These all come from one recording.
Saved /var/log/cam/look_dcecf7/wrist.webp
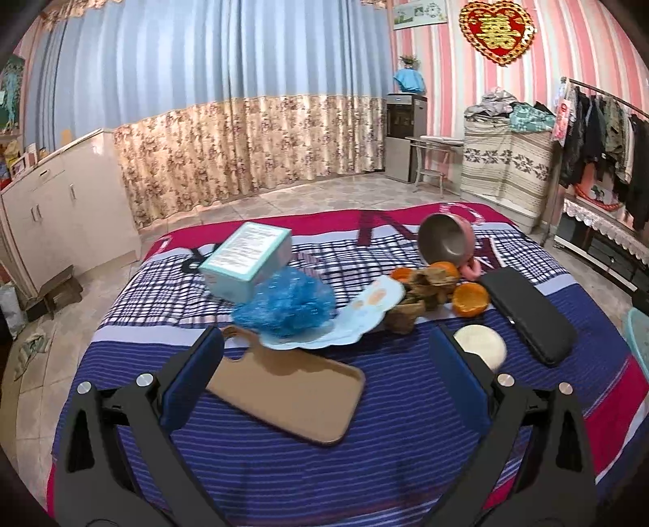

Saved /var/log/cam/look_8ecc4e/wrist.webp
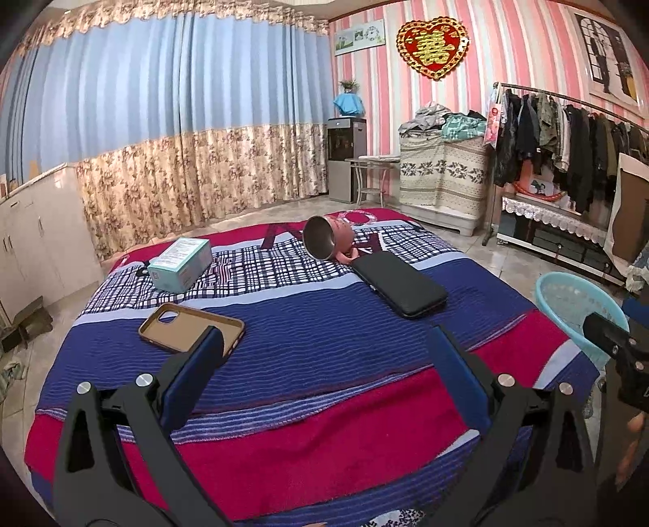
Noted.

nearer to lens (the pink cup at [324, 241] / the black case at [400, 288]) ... the black case
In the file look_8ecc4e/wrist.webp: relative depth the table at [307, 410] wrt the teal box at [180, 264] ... -160mm
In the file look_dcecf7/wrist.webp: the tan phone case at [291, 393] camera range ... 185mm
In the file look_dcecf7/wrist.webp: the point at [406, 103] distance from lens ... 2202mm
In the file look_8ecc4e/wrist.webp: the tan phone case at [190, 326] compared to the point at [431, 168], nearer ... the tan phone case at [190, 326]
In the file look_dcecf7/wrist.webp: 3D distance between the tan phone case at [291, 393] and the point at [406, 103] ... 2828mm
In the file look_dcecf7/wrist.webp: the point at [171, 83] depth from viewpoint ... 1390mm
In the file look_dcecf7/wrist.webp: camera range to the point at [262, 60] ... 1691mm
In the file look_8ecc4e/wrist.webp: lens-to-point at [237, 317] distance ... 309mm
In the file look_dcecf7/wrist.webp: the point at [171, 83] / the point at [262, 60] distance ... 844mm
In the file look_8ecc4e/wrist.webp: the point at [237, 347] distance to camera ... 260mm
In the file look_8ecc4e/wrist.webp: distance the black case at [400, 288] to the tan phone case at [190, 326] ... 289mm
